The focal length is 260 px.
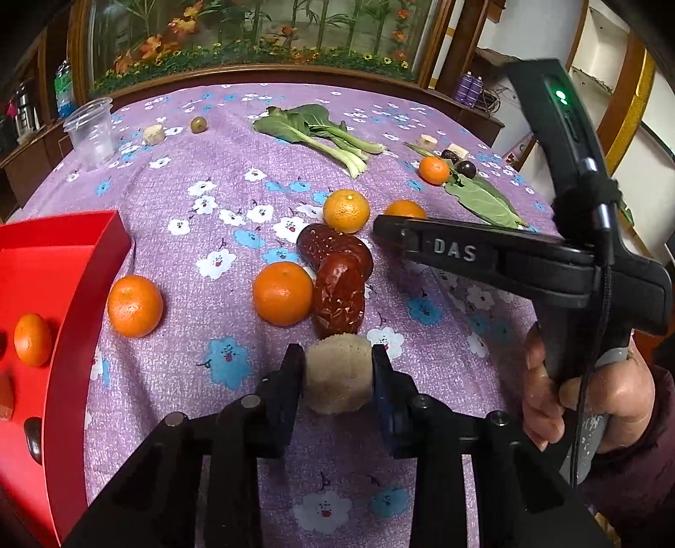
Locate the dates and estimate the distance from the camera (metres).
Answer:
(339, 291), 0.119 metres

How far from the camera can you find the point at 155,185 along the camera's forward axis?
191mm

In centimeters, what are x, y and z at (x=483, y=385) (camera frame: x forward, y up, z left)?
(13.3, -6.3, -9.1)

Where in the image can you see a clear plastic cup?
(90, 132)

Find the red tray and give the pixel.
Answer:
(80, 294)

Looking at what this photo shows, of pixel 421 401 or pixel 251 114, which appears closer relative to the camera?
pixel 421 401

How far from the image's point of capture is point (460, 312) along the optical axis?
161 millimetres

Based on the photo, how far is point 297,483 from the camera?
90mm

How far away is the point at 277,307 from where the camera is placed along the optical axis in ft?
0.40

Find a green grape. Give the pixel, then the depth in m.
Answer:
[198,123], 0.259 m

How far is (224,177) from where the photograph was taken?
0.21 m

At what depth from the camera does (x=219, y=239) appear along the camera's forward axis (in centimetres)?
16.3

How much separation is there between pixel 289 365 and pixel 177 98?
58.2cm

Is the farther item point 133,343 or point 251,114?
point 251,114

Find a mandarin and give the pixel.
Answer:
(32, 339)

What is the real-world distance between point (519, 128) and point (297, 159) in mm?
1667

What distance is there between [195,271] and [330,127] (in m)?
0.25

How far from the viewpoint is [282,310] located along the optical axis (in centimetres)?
12.2

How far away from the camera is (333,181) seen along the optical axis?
225 millimetres

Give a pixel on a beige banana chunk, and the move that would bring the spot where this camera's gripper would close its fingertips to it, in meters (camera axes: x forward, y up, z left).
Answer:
[338,372], offset (-0.032, 0.000, -0.001)

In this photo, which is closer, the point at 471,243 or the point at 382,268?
the point at 471,243

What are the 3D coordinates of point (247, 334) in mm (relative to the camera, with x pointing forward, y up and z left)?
(127, -26, 47)

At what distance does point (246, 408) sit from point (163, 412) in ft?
0.21
